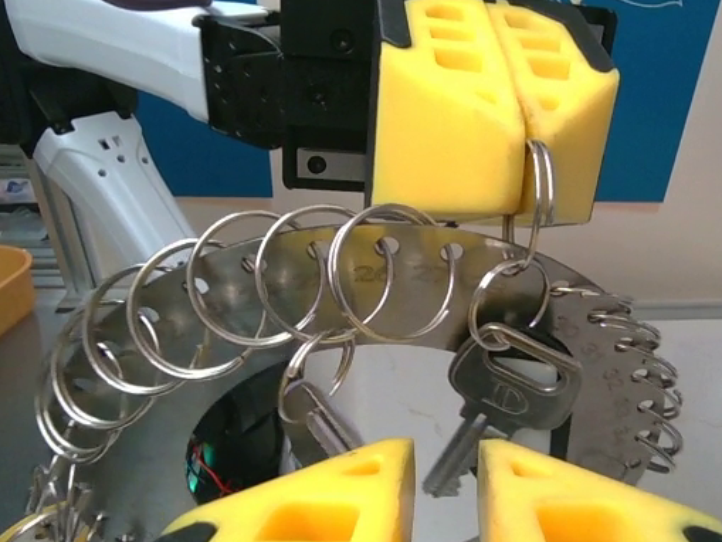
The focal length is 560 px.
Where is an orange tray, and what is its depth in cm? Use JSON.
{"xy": [12, 294], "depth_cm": 62.4}
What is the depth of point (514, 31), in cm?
12.3
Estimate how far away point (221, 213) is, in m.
0.715
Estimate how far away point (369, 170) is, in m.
0.122
